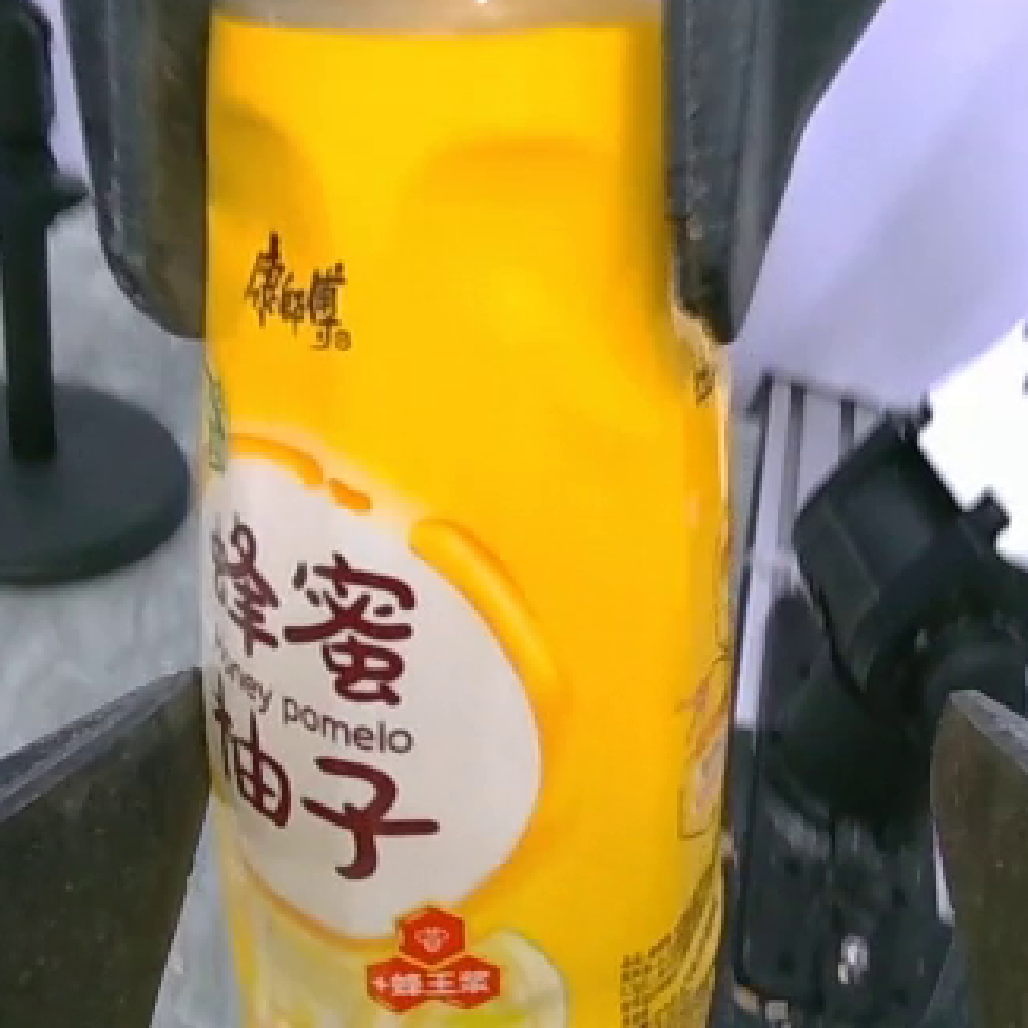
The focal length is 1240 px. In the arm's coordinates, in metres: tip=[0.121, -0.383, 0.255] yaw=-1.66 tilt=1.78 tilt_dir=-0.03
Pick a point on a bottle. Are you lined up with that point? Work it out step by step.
Bottle: pixel (469, 608)
Spot straight below the gripper: (573, 714)
Offset right in the picture: about -0.016 m
Offset up in the picture: about -0.020 m, ignoring height (the point only appears above the landing spot because of the viewpoint)
Picture right, in the arm's axes = (cos(yaw), sin(yaw)) = (cos(-1.66), sin(-1.66)) = (-0.089, -0.996)
Picture up, in the arm's axes = (-sin(yaw), cos(yaw)) = (0.996, -0.089)
Move = offset right * picture right + offset up * picture up = -0.016 * (-0.089, -0.996) + (-0.020) * (0.996, -0.089) = (-0.018, 0.018) m
Target = tip + move = (0.121, -0.383) + (-0.018, 0.018) = (0.103, -0.365) m
Length of the move = sqrt((-0.018)^2 + 0.018^2) = 0.025 m
Lined up (within 0.02 m)? 0.025 >= 0.02, so no
